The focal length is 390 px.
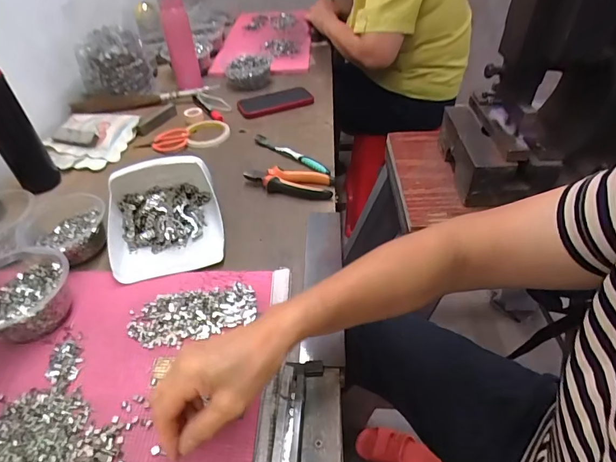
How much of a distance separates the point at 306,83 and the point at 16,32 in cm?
64.7

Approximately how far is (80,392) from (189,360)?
17.7cm

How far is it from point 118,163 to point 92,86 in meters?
0.312

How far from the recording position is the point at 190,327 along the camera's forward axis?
43.6 centimetres

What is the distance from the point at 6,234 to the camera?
1.802ft

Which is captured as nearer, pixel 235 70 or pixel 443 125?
pixel 443 125

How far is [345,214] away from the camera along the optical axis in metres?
1.631

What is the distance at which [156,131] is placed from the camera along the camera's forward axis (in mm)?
807

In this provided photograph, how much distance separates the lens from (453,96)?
3.974ft

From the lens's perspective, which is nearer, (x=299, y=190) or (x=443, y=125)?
(x=299, y=190)

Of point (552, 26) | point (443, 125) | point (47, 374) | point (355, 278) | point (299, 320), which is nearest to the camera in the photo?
point (299, 320)

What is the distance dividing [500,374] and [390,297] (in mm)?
278

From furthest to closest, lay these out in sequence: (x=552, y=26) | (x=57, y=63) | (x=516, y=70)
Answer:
(x=57, y=63) → (x=516, y=70) → (x=552, y=26)

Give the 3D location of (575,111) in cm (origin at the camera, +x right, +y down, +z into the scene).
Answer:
(45.3, -20.3, 67.2)

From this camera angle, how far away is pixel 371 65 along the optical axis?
112.3 centimetres

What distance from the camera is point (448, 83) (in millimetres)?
1169

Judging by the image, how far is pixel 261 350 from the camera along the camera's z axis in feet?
1.019

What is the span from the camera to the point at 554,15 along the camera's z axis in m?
0.500

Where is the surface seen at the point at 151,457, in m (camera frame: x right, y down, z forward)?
(-0.141, 0.203, 0.342)

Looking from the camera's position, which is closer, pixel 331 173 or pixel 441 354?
pixel 441 354

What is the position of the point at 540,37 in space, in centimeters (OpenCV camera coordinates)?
(31.0, -25.8, 52.5)

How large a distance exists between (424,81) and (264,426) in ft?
3.547

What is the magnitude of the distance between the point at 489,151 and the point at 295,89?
498 mm
